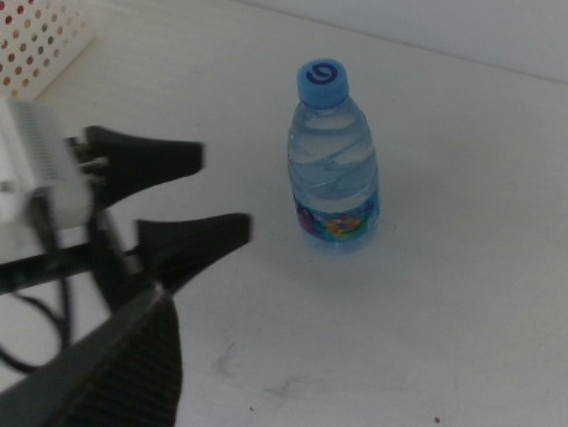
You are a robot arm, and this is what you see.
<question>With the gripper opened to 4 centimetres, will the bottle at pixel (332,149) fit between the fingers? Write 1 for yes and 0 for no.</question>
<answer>0</answer>
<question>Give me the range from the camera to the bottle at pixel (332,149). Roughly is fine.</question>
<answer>17 inches.</answer>
